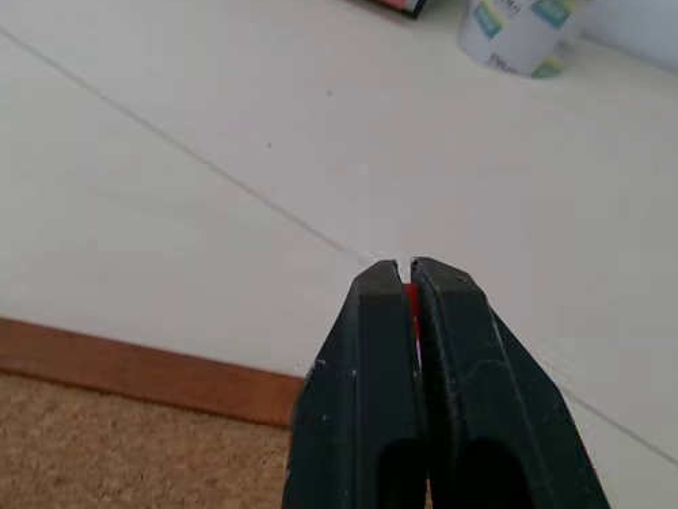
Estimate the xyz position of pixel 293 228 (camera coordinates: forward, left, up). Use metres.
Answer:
(0.237, 0.020, 0.012)

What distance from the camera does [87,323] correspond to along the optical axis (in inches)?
7.36

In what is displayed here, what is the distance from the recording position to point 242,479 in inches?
5.81

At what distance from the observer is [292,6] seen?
0.426m

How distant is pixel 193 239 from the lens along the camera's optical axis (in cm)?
22.3

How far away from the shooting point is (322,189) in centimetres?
26.0

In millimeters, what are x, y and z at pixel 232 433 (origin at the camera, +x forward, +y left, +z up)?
(156, 31, -52)

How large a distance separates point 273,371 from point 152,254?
79 millimetres

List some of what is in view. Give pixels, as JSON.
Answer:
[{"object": "red pin", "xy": [411, 297]}]

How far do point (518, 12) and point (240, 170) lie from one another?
0.239 meters

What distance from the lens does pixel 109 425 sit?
15.3 cm

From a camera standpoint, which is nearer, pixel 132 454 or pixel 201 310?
pixel 132 454

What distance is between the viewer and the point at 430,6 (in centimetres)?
47.0

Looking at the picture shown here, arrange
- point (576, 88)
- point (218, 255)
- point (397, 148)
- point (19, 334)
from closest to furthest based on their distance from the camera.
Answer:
point (19, 334) → point (218, 255) → point (397, 148) → point (576, 88)

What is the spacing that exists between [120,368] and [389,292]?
0.116 meters

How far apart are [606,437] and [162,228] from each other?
18.8cm

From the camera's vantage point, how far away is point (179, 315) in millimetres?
195

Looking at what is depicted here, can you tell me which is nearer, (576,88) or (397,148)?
(397,148)
